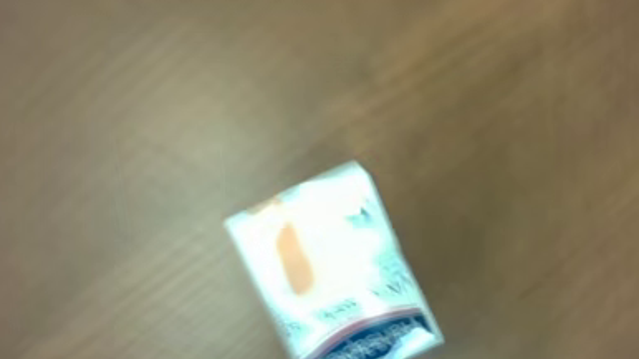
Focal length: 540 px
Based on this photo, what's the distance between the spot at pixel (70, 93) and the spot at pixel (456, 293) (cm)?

26.5 cm

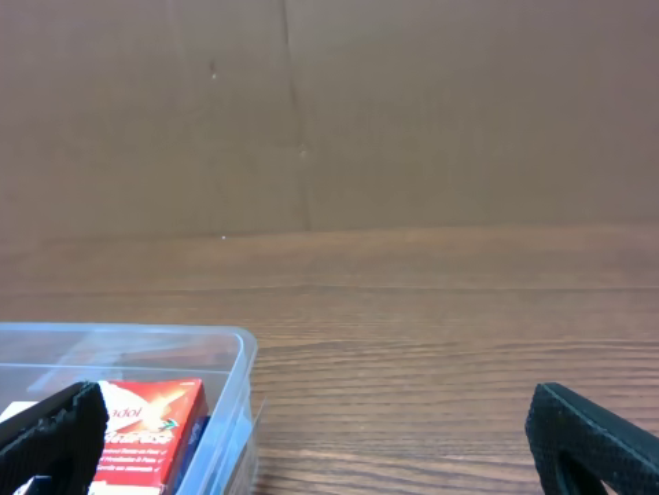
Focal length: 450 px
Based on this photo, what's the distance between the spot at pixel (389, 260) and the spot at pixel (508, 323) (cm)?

17.0 cm

